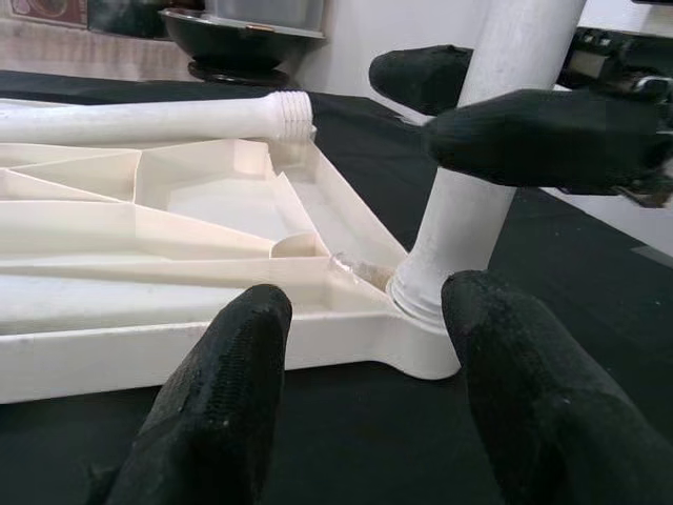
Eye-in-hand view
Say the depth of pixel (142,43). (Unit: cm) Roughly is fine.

Roughly 108 cm from the viewpoint.

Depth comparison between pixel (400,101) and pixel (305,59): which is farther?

pixel (305,59)

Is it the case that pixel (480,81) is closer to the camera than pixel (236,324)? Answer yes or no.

No.

